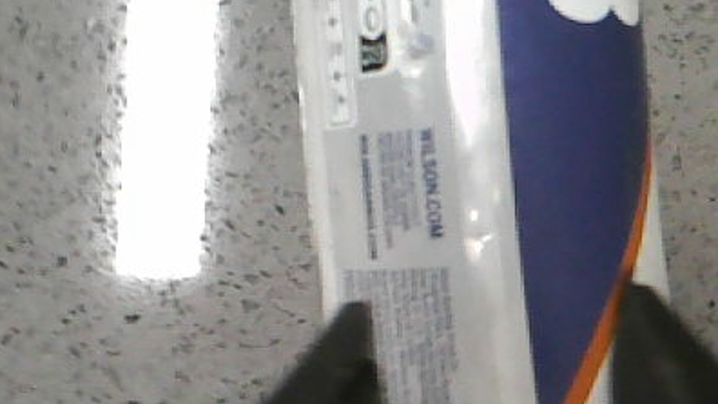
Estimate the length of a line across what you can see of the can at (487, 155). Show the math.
Real size: about 5.3 cm
Endpoints: (306, 169), (650, 144)
Apparent size = sqrt((650 - 306)^2 + (169 - 144)^2) = 345 px
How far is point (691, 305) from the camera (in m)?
0.237
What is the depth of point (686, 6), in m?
0.239
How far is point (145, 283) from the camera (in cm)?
21.7
